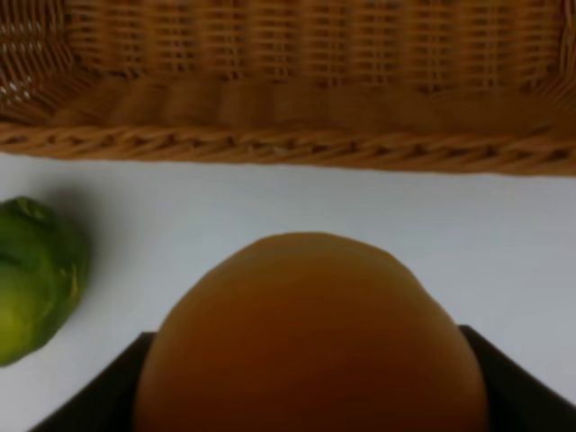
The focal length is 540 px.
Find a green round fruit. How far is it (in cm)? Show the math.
Location: (35, 275)
Edge pixels: (45, 205), (45, 343)
Span in the image = 343 - 205 = 138 px
Physical span ≈ 6.3 cm
Distance from the camera = focal length * physical span / span in the image = 540 * 6.3 / 138 = 24.7 cm
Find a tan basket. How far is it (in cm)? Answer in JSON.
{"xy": [288, 100], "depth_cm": 24.7}
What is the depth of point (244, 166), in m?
0.281
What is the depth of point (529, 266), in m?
0.284
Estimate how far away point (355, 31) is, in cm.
26.1
